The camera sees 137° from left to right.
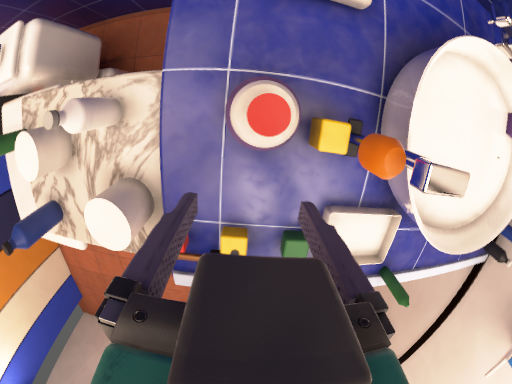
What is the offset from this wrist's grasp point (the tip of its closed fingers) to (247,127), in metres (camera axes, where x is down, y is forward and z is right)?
(-0.092, 0.091, -0.005)

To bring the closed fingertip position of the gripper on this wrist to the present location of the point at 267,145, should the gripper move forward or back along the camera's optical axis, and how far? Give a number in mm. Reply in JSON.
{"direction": "forward", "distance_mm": 105}

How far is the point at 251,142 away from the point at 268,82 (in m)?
0.081

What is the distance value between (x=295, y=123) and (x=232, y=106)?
0.272 ft

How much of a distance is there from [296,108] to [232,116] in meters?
0.082

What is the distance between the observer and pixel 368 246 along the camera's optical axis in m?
0.447

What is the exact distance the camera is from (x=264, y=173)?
14.88 inches

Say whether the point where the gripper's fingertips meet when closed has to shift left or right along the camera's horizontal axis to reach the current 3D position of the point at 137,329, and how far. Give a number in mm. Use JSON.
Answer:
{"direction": "left", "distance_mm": 27}

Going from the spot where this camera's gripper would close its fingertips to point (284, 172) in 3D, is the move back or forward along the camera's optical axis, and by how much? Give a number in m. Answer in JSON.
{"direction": "forward", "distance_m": 0.210}

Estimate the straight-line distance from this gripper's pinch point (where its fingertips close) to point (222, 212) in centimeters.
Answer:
24.4

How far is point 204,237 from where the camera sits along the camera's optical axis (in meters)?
0.424

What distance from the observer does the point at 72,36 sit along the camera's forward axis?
1.532 ft

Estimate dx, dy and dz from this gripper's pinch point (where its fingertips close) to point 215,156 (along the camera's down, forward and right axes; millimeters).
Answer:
(-73, 195, -64)

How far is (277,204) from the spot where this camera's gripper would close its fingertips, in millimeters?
238

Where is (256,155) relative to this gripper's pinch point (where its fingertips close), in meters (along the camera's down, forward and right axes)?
(-0.074, 0.197, 0.006)

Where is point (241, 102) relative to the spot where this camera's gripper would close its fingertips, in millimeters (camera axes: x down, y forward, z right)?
(-121, 79, -12)

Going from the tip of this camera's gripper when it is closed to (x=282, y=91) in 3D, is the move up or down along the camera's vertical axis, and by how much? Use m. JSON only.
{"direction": "up", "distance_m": 0.135}

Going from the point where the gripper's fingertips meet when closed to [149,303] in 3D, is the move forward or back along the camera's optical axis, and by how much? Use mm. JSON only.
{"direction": "back", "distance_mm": 115}

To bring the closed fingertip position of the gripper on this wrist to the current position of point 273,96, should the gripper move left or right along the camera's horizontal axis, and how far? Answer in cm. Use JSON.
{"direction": "right", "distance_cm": 2.3}

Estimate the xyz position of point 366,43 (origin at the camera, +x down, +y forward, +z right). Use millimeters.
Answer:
(-270, 289, 201)
